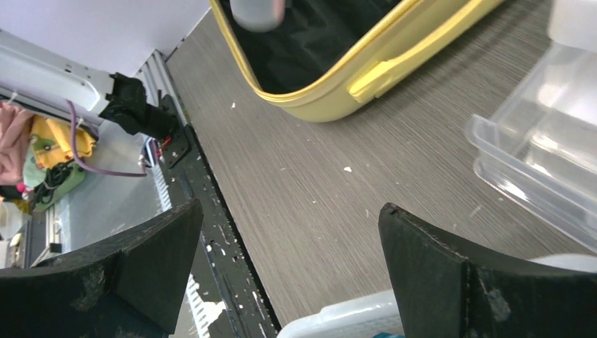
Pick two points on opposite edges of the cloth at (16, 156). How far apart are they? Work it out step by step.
True span ≈ 21.1 cm
Endpoints: (16, 106), (16, 184)
Span in pixels = 184 - 106 = 78 px
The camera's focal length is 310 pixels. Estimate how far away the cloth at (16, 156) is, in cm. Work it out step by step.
Depth = focal length × true span / span in pixels = 310 × 21.1 / 78 = 83.9 cm
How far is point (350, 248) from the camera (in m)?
0.368
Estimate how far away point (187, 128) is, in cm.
62.6
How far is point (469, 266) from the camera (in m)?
0.074
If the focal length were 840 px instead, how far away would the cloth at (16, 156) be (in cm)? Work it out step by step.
Depth = focal length × true span / span in pixels = 840 × 21.1 / 78 = 227.2 cm
